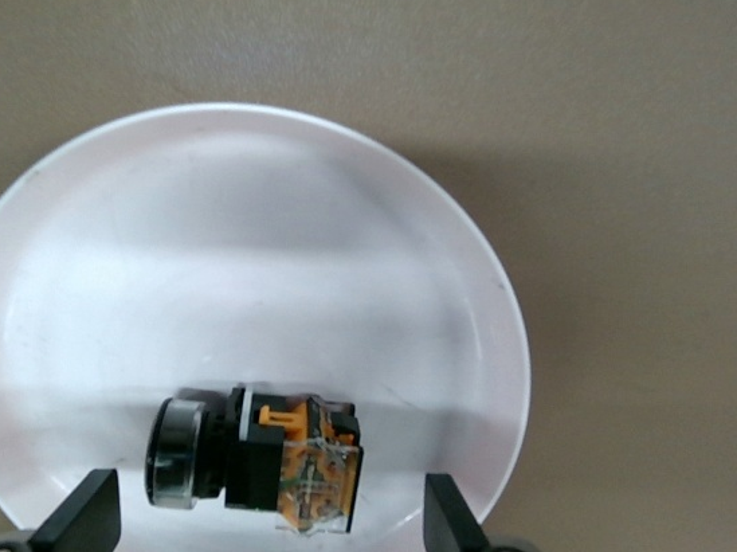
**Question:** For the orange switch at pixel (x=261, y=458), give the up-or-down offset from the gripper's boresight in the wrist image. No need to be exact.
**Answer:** Up: 0.01 metres.

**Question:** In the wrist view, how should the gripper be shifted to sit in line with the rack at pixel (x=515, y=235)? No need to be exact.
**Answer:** Not visible.

